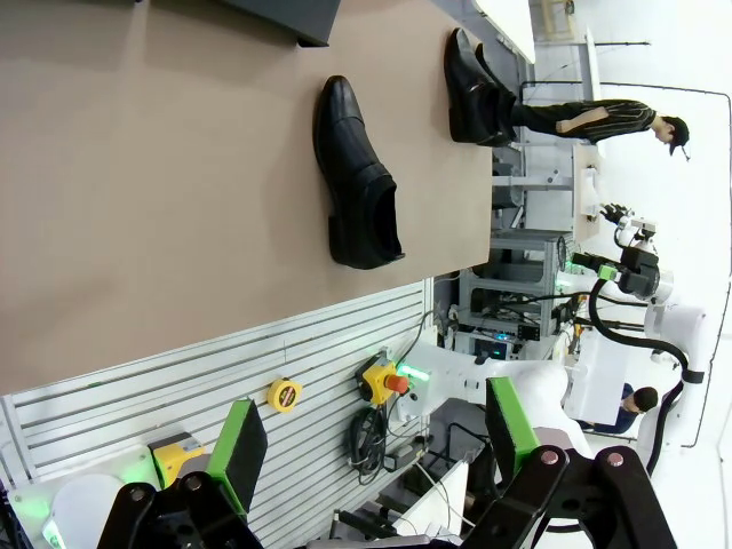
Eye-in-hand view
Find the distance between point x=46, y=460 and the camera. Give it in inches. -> 15.8 in
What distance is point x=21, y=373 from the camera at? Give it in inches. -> 11.1 in
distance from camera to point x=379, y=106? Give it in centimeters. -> 65.0 cm
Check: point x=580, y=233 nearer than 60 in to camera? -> No
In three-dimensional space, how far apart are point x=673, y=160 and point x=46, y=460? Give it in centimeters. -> 444.7 cm
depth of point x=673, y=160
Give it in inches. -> 119.8 in
